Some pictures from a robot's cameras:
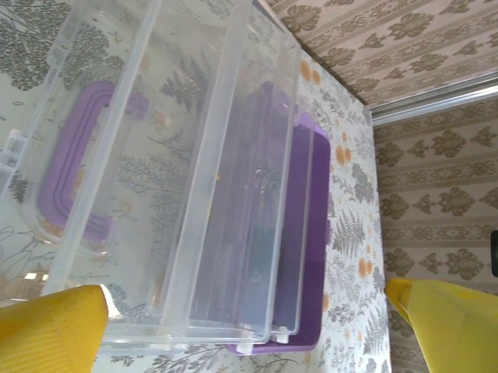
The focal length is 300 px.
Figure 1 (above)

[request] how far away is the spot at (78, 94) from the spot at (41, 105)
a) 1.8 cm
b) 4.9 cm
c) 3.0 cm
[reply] c
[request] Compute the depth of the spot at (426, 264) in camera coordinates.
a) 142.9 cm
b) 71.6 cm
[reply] b
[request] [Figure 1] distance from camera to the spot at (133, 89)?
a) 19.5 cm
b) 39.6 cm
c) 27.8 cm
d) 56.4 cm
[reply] c
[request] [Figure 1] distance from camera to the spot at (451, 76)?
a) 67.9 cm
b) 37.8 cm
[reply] a
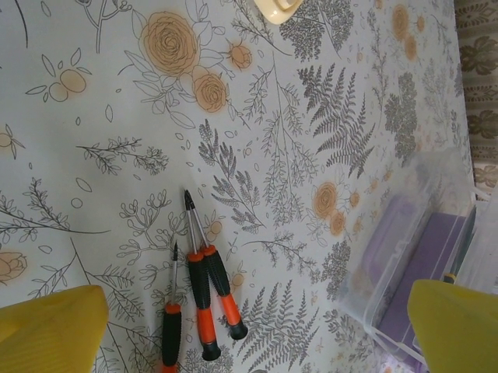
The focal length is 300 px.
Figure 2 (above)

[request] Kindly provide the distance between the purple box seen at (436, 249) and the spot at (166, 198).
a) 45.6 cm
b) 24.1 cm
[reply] a
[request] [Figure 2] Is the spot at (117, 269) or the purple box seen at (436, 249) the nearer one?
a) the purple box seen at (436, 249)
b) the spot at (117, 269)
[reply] b
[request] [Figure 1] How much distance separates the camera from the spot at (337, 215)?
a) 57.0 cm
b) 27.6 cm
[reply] a
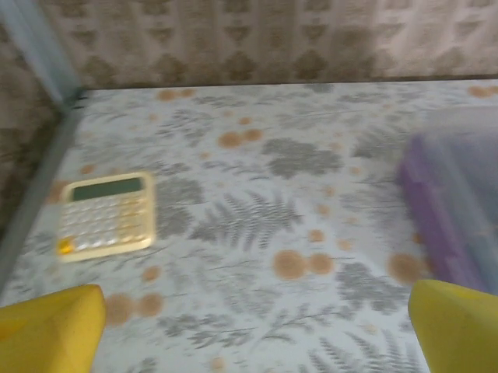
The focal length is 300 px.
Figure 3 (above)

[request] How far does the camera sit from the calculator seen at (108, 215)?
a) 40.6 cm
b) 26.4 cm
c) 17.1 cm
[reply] a
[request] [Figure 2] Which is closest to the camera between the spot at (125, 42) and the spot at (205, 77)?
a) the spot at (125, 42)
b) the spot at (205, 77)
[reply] a
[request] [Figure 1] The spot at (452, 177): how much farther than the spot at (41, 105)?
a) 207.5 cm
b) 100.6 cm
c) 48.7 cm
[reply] c
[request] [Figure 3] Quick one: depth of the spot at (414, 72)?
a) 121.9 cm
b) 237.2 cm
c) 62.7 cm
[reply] c
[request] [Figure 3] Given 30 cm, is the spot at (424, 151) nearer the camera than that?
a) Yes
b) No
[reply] b
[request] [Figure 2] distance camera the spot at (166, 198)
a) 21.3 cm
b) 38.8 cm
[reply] a
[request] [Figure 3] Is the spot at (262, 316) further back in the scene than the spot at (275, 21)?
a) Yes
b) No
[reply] b
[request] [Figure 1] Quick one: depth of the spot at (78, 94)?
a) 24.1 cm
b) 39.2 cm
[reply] a
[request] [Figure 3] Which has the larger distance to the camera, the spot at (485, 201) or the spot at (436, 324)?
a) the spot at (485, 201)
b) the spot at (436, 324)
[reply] a
